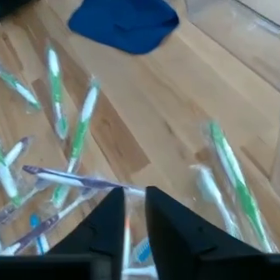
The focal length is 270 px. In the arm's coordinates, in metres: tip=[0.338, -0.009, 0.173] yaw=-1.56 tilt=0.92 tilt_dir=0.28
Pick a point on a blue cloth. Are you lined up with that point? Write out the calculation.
Blue cloth: pixel (127, 20)
Spot straight below the gripper: (187, 255)
Offset right in the image ≈ -0.045 m
Offset up in the image ≈ 0.349 m
Image right, in the arm's axes = (cos(yaw), sin(yaw)) = (cos(-1.56), sin(-1.56)) = (0.011, -1.000)
Image up, in the arm's axes = (-sin(yaw), cos(yaw)) = (1.000, 0.011)
Move = offset right × image right + offset up × image up = -0.045 × (0.011, -1.000) + 0.349 × (1.000, 0.011) = (0.349, 0.049) m
Goal = tip + move = (0.338, -0.009) + (0.349, 0.049) = (0.687, 0.040) m
Length of the move = √(0.349² + 0.049²) = 0.352 m
Lined up (within 0.02 m)? 0.352 ≥ 0.02, so no
